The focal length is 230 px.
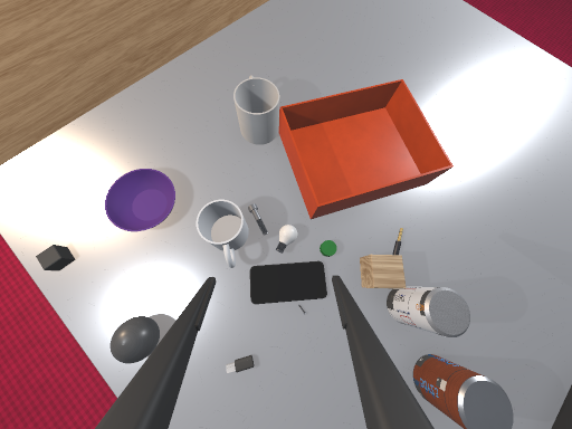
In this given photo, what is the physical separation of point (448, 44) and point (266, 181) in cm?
67.1

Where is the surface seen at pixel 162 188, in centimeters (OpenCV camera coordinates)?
(-25.4, -5.4, 47.0)

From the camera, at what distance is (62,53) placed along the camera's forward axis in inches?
18.12

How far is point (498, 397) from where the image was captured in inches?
11.90

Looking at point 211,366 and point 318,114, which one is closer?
point 211,366

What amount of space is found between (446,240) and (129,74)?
0.843m

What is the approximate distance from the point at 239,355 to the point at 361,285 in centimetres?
25.5

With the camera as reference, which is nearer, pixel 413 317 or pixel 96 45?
pixel 413 317

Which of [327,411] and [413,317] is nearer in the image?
[413,317]

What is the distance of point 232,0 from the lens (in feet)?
2.091

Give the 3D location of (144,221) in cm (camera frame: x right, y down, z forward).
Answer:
(-27.9, 1.4, 45.1)

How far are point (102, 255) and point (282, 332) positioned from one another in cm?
36.8

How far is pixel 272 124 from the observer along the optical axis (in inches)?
18.65

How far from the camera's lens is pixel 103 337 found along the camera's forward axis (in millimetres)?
394

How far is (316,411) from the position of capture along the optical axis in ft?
1.243

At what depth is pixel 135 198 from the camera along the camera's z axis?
18.35 inches

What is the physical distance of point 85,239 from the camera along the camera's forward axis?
441mm
